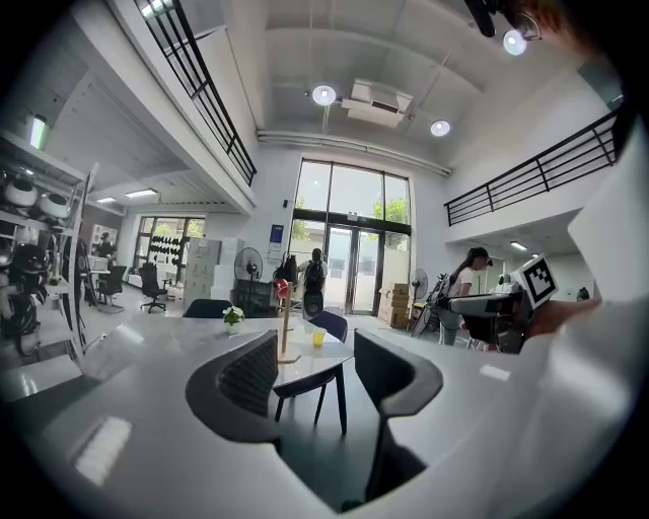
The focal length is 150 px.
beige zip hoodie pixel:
no beige zip hoodie in view
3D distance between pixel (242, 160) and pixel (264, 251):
2.27 m
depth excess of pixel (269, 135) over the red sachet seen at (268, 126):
not found
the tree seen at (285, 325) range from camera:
0.63 m
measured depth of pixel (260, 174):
3.77 m
